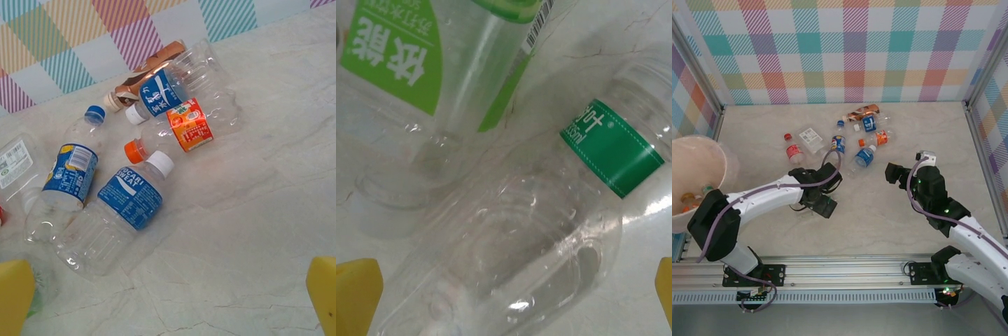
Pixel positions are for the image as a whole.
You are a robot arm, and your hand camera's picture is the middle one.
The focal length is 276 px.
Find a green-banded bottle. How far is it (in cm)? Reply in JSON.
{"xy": [611, 147], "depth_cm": 8.9}
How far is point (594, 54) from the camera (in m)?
0.126
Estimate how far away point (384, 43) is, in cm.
8.5
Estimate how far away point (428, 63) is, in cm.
8.4
